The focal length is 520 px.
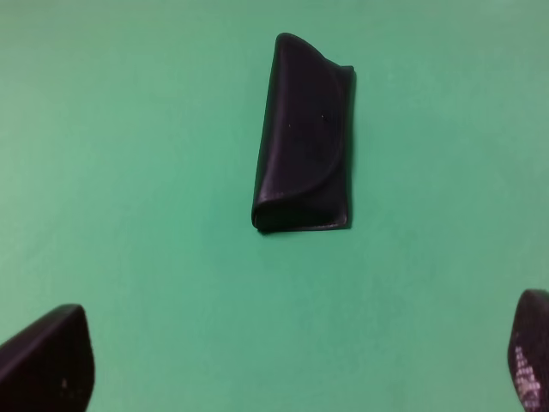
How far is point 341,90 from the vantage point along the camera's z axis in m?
0.426

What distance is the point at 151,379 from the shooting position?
1.135ft

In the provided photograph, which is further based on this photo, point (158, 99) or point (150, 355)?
point (158, 99)

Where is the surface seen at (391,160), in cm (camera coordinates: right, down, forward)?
(9.4, -3.4, 41.8)

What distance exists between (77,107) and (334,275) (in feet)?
0.927

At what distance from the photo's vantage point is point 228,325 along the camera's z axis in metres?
0.360

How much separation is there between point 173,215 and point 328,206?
0.403ft

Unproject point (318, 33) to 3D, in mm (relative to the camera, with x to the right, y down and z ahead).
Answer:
(43, -162, 500)

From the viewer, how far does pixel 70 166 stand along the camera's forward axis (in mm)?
444

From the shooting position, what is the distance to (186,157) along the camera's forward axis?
1.438ft

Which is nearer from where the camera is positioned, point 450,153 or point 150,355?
point 150,355

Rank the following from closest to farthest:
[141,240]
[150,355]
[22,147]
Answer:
[150,355] < [141,240] < [22,147]

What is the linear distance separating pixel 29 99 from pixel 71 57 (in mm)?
59

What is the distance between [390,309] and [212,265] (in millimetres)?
131

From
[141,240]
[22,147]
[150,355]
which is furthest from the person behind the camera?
[22,147]

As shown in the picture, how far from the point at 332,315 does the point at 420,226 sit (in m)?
0.095

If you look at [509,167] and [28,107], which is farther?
[28,107]

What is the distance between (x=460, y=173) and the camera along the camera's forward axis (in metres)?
0.406

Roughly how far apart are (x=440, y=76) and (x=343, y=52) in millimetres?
90

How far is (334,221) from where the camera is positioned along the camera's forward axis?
0.388 meters

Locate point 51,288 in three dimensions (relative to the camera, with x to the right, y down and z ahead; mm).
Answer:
(-163, 63, 387)

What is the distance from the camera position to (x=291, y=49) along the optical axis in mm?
400

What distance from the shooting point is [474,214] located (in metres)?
0.387
